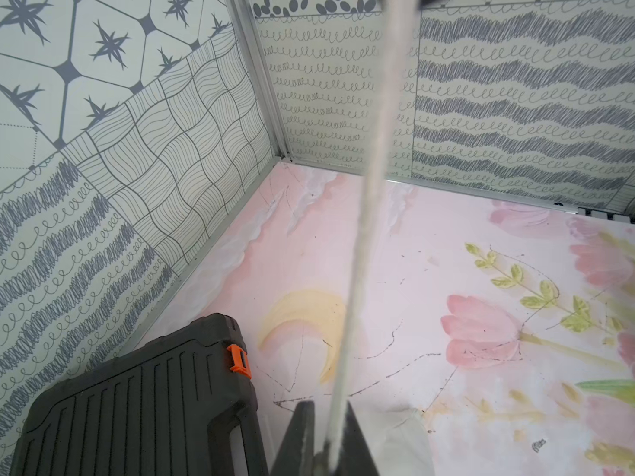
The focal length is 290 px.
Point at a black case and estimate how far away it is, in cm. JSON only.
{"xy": [128, 430], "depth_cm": 33.4}
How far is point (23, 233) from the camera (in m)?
0.36
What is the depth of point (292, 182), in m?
0.67
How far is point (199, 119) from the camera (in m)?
0.54
